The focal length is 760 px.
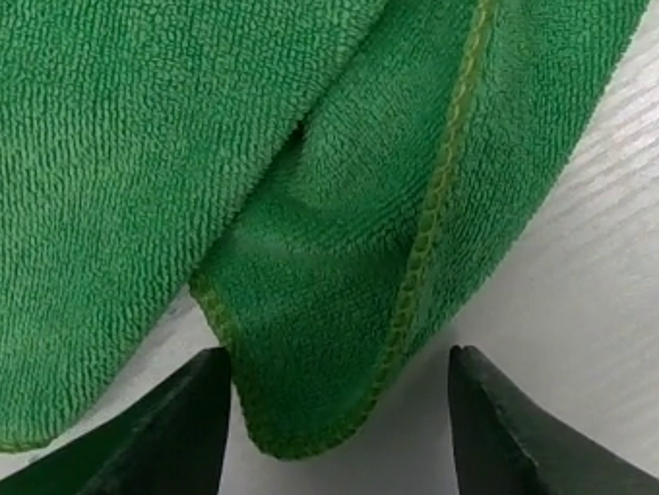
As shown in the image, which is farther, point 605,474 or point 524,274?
point 524,274

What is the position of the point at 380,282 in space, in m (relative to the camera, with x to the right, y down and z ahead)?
(0.009, 0.006, 0.134)

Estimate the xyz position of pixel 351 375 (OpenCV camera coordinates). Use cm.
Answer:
(0.4, 2.4, 14.1)

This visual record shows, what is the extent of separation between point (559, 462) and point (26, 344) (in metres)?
0.101

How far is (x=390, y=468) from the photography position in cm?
16.0

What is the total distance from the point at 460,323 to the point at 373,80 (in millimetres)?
53

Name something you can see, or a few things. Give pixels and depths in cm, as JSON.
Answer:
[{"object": "towel", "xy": [179, 55], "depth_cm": 12.4}]

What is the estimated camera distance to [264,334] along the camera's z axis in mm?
141

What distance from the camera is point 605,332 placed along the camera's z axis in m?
0.148

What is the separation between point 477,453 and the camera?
0.111m

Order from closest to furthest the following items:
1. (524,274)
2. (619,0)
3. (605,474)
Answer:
(605,474) → (619,0) → (524,274)

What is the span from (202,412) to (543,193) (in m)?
0.068

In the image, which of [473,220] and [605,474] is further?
[473,220]

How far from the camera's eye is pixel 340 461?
0.529ft

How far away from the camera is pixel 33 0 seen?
0.122 m

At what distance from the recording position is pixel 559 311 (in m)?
0.148

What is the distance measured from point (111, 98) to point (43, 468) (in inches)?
2.40

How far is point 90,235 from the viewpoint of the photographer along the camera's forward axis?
0.136 metres
